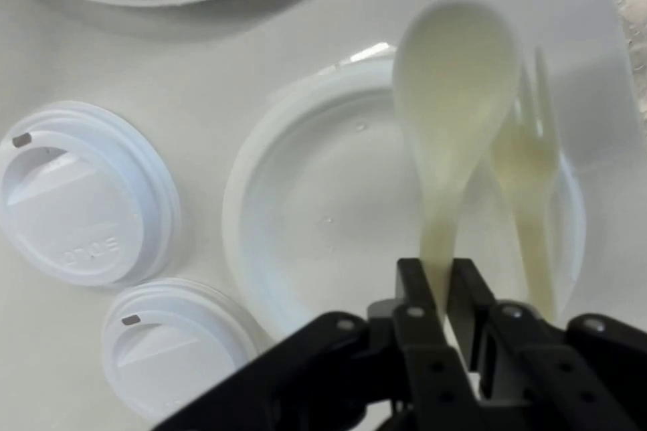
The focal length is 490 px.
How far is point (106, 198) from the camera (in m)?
0.212
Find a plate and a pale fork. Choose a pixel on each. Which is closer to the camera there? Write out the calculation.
Plate: at (326, 213), depth ~ 21.6 cm
Pale fork: at (530, 194), depth ~ 18.5 cm
Depths: 18.5 < 21.6
Closer: pale fork
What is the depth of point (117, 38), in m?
0.201
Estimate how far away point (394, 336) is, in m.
0.120
